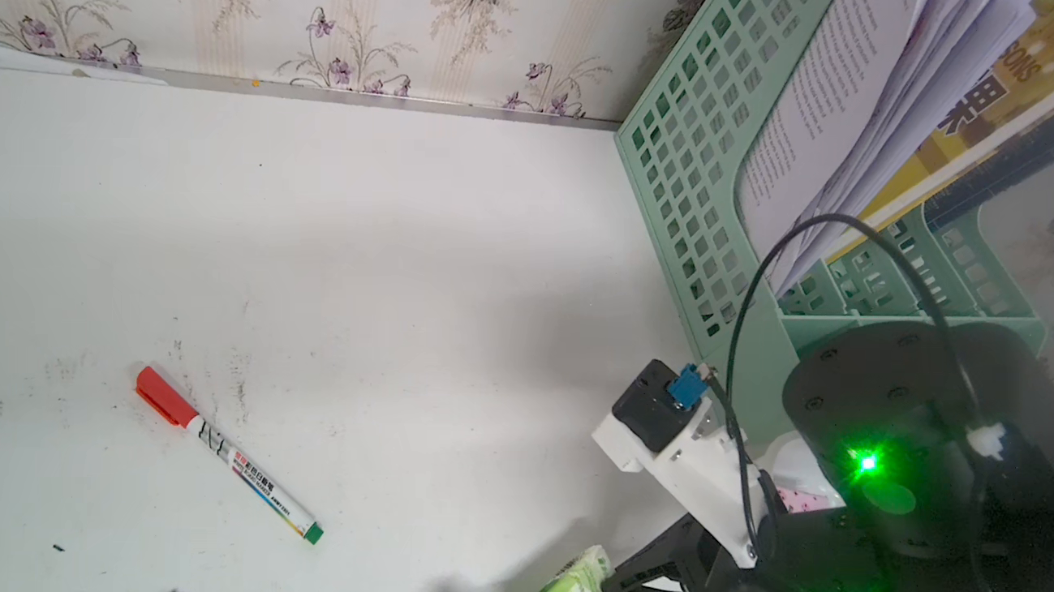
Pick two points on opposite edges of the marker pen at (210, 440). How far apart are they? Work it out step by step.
Actual span ≈ 14.2 cm
Opposite edges: (139, 375), (317, 540)
Span in the image = √((317 - 139)² + (540 - 375)²) = 243 px
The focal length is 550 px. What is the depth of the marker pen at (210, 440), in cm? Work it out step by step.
Distance = focal length × actual span / span in the image = 550 × 14.2 / 243 = 32.1 cm
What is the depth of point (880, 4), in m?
0.321
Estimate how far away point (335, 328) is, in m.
0.391
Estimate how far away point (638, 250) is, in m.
0.524
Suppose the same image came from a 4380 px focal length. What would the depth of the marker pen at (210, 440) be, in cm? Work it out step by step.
Distance = focal length × actual span / span in the image = 4380 × 14.2 / 243 = 256.0 cm
